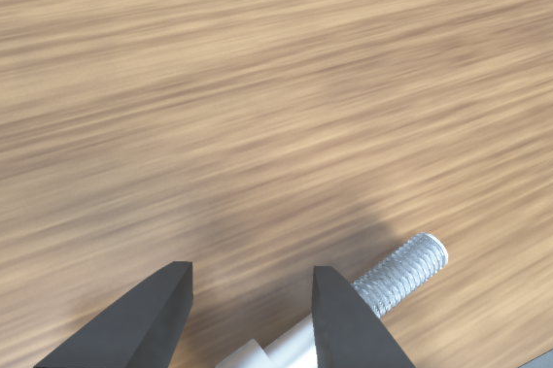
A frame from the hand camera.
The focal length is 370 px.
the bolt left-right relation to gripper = Right
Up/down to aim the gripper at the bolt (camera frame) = Down
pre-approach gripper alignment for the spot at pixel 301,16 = 2 cm to the right, then 10 cm up
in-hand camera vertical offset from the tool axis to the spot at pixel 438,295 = 2 cm down
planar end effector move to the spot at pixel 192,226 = 3 cm to the left, then 1 cm up
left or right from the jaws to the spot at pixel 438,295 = Right
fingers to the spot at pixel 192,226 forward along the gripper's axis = 3 cm
